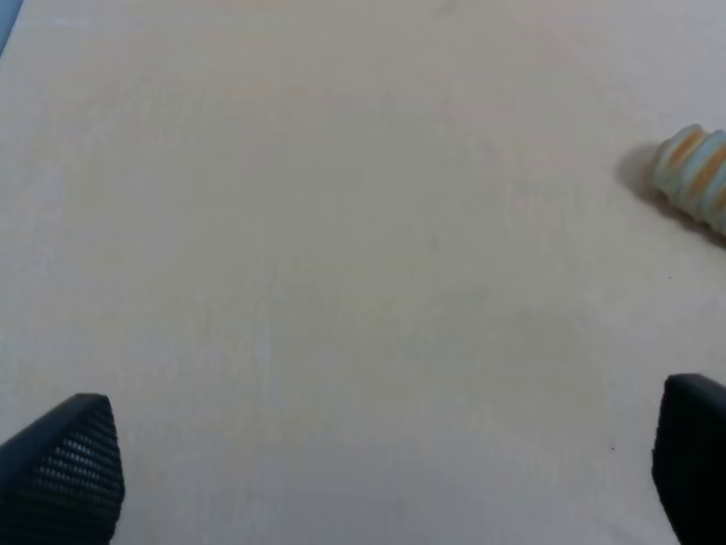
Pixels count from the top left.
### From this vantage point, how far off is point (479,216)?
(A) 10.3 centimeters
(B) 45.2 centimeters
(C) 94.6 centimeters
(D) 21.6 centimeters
B

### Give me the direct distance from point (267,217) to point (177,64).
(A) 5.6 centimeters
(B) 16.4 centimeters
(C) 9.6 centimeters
B

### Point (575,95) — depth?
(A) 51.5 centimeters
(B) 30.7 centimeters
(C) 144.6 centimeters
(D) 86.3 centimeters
A

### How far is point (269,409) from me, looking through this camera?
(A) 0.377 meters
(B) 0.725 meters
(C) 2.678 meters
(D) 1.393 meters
A

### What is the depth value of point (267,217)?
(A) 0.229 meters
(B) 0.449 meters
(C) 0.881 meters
B

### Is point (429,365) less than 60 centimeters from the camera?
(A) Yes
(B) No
A

